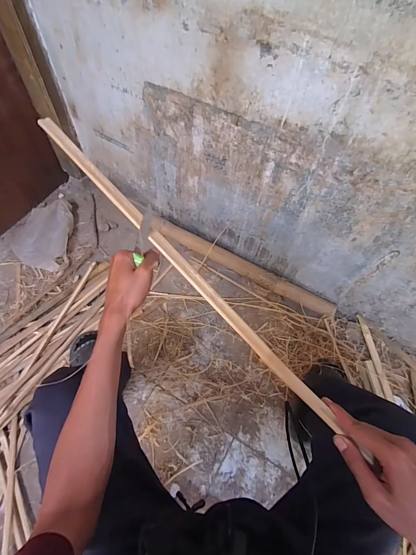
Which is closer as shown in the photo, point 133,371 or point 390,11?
point 390,11

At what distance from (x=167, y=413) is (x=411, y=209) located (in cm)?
91.9

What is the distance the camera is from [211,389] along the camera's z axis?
3.240 feet

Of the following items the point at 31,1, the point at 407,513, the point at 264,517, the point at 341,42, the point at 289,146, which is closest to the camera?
the point at 407,513

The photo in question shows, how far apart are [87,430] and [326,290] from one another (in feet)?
3.187

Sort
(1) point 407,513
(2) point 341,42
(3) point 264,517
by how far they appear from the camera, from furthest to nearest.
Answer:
1. (2) point 341,42
2. (3) point 264,517
3. (1) point 407,513

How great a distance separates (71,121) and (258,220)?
854 millimetres

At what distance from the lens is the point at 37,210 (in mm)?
1297

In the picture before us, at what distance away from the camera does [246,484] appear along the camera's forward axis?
0.876 metres

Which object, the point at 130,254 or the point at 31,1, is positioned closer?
the point at 130,254

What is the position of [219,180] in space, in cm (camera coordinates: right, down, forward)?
(3.9, -33.0, 97.6)

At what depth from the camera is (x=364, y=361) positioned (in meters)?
1.037

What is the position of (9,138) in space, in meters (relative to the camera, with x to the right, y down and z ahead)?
(-0.763, -0.534, 1.107)

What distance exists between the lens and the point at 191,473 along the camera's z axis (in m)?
0.882

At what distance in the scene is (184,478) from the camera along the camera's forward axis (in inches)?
34.40

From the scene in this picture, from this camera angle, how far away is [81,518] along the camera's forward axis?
1.177 feet

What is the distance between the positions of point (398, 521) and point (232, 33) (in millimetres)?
871

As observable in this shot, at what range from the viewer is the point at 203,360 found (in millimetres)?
1041

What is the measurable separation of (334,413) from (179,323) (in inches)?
30.29

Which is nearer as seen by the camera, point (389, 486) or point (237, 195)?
point (389, 486)

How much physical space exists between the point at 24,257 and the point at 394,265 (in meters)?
1.334

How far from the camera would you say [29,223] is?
4.136 feet

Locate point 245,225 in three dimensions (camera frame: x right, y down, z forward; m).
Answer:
(0.140, -0.193, 1.078)
